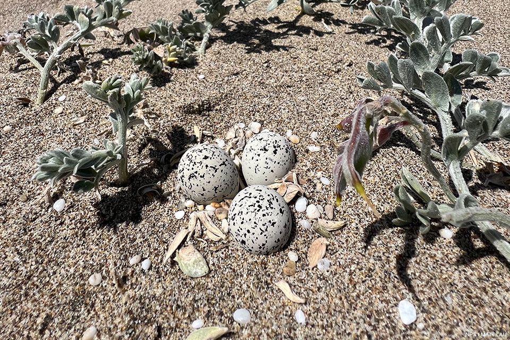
Operator: Please tell me the depth of the speckled egg near x=260, y=220 as seen from the camera.
A) 15.3 centimeters
B) 22.8 centimeters
C) 10.2 centimeters
Robot: A
Operator: Is the dried plant debris near x=192, y=262 at less than 30 centimeters from the camera?
A) No
B) Yes
Robot: B
Operator: What's the distance from my viewpoint to the silvery-green leaf near x=436, y=90?
A) 7.3 centimeters
B) 72.6 centimeters
C) 33.7 centimeters
D) 15.7 centimeters
Robot: D
Operator: How far away does the spot at pixel x=336, y=279 sit from the point where this was shot?
A) 9.4 centimeters
B) 14.9 centimeters
C) 5.9 centimeters
D) 23.8 centimeters
Robot: B
Operator: What's the distance between the silvery-green leaf near x=436, y=90 and the spot at pixel x=64, y=235?
A) 67.3 centimeters
B) 138.4 centimeters
C) 32.7 centimeters
D) 15.9 centimeters
Robot: D
